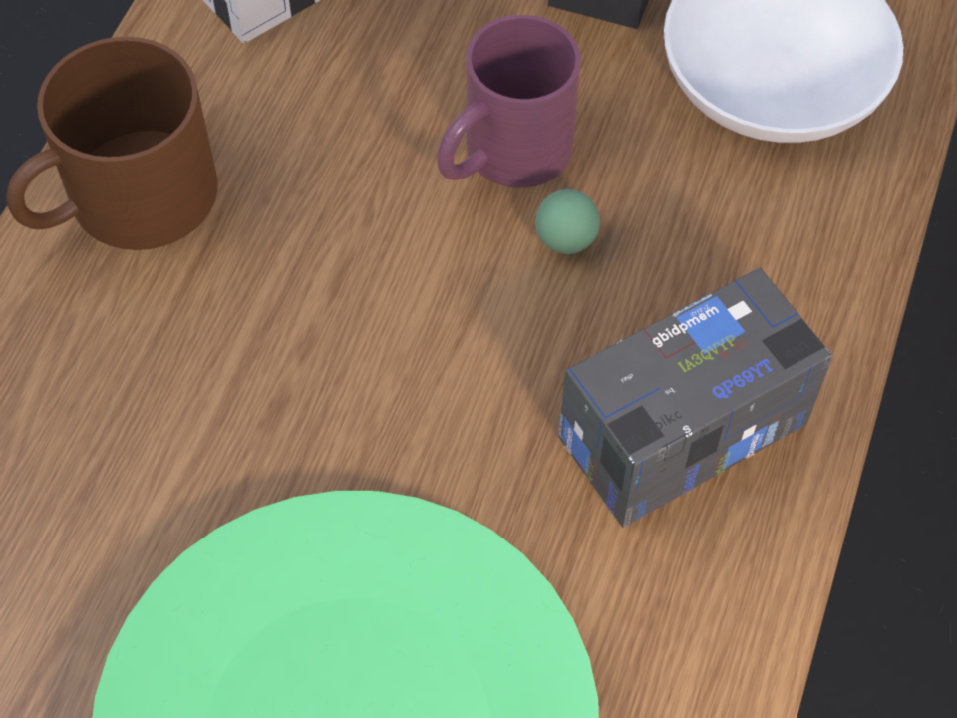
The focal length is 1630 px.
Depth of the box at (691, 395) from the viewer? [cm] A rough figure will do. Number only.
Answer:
85
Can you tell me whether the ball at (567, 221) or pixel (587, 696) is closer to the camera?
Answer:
pixel (587, 696)
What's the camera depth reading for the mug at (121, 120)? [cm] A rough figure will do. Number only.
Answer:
102
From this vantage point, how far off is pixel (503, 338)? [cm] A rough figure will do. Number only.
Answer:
96
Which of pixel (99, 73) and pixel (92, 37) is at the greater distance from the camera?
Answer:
pixel (92, 37)
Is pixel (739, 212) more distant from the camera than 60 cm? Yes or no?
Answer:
Yes.
